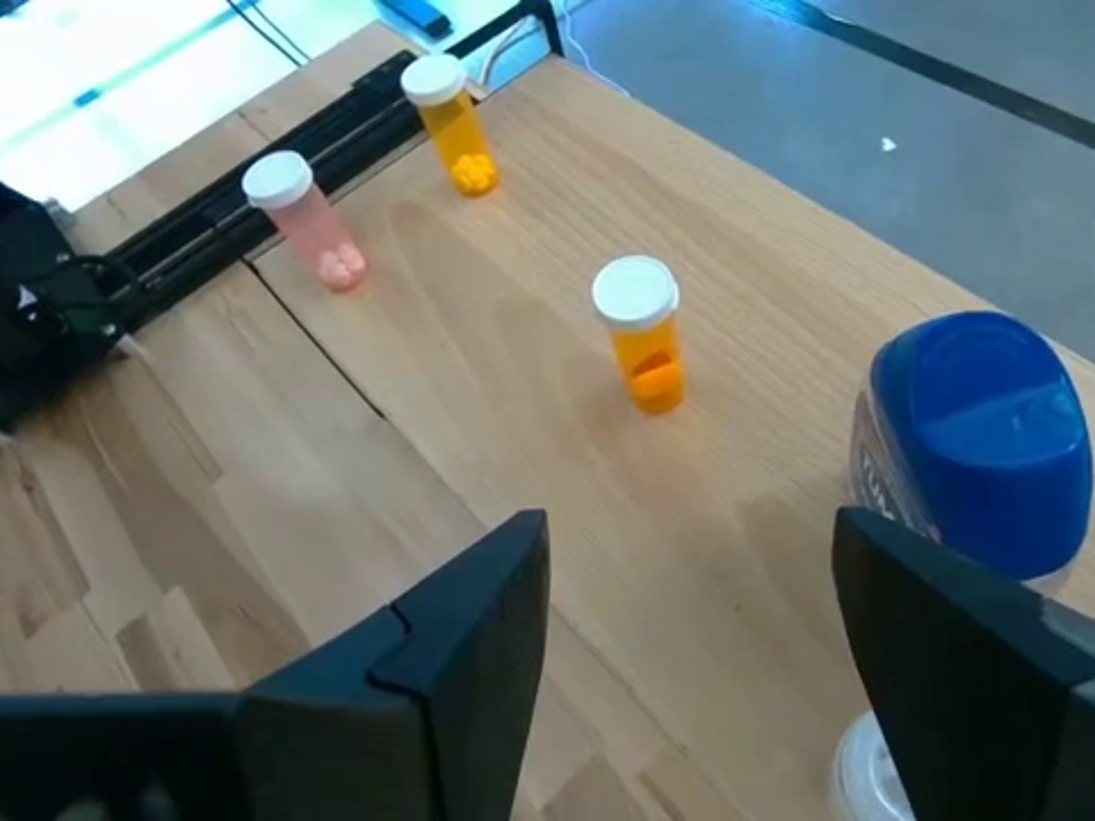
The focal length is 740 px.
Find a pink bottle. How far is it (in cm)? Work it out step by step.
Position in the image: (311, 222)
Edges: (257, 159), (363, 275)
Span in pixels = √((363 − 257)² + (275 − 159)²) = 157 px
Physical span ≈ 6.4 cm
Distance from the camera = focal length × physical span ÷ span in pixels = 740 × 6.4 ÷ 157 = 30.2 cm
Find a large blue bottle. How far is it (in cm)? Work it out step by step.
Position in the image: (979, 441)
Edges: (867, 377), (1092, 487)
Span in pixels = √((1092 − 867)² + (487 − 377)²) = 250 px
Physical span ≈ 5.5 cm
Distance from the camera = focal length × physical span ÷ span in pixels = 740 × 5.5 ÷ 250 = 16.3 cm
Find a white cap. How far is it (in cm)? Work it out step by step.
Position in the image: (635, 288)
Edges: (591, 293), (678, 293)
Span in pixels = 678 − 591 = 87 px
Physical span ≈ 2.7 cm
Distance from the camera = focal length × physical span ÷ span in pixels = 740 × 2.7 ÷ 87 = 23.0 cm
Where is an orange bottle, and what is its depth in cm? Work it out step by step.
Position in the image: (450, 131)
Edges: (422, 58), (490, 190)
Span in pixels = √((490 − 422)² + (190 − 58)²) = 148 px
Physical span ≈ 6.4 cm
Distance from the camera = focal length × physical span ÷ span in pixels = 740 × 6.4 ÷ 148 = 32.0 cm
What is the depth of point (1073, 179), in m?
1.571
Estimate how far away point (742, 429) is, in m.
0.270
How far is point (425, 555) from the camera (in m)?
0.429
